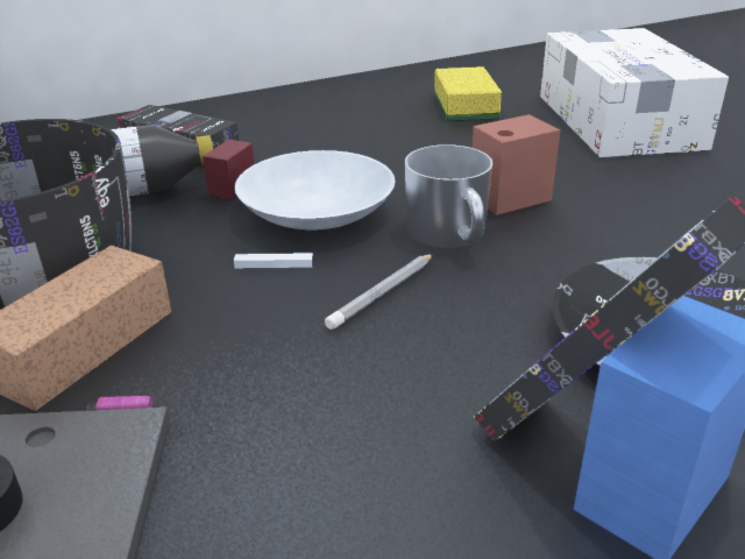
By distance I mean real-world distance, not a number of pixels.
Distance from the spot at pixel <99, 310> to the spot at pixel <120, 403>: 6.9cm
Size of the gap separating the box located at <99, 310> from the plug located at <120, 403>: 2.7cm
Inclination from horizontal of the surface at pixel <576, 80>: 90 degrees
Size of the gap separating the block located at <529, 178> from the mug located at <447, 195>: 1.8cm
